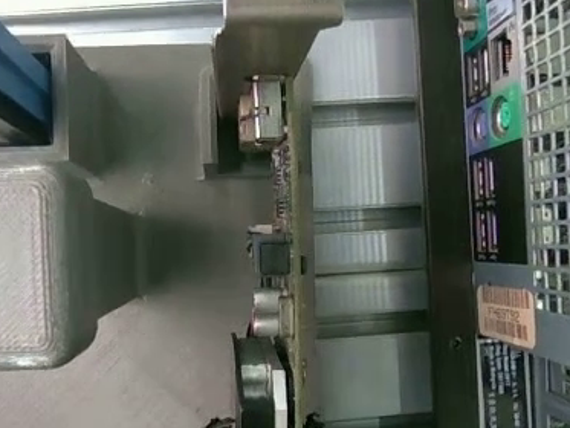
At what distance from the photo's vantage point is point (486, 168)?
20.4 cm

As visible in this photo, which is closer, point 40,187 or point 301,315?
point 40,187

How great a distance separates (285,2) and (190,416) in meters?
0.16

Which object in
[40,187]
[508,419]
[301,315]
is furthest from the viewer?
[508,419]

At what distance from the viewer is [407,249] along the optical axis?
232 millimetres

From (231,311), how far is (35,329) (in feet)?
0.47

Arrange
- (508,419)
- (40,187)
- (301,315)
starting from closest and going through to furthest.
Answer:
(40,187) < (301,315) < (508,419)

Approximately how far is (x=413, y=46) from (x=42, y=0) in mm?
137

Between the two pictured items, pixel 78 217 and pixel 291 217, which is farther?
pixel 291 217

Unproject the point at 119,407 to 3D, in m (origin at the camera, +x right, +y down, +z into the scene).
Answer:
(-0.061, 0.071, 0.213)

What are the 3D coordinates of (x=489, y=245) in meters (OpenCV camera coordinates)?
(0.067, 0.011, 0.203)

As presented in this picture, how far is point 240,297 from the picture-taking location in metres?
0.22

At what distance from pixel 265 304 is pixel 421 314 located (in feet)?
0.33

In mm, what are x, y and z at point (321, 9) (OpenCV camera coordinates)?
(7, -37, 115)

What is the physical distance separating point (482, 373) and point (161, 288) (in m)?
0.12

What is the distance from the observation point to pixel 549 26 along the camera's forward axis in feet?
0.55

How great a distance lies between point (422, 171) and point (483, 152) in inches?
0.89

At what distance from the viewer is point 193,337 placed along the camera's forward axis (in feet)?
0.71

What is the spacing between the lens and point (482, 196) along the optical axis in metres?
0.21

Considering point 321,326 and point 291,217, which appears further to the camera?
point 321,326

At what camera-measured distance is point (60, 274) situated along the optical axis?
0.263 feet

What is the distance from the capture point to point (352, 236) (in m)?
0.23

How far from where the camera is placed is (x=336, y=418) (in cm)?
22.7
